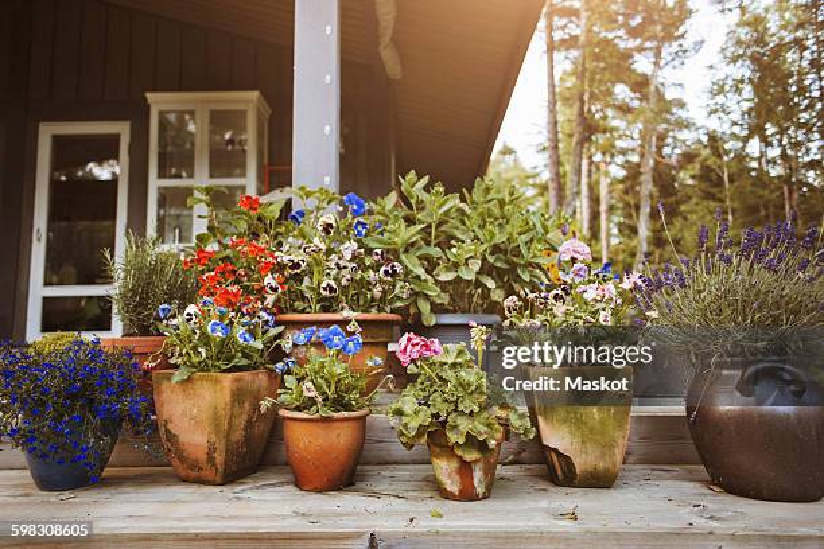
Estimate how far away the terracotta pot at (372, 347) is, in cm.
175.5
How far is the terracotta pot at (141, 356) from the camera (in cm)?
174.6
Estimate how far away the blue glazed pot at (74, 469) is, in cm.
143.0
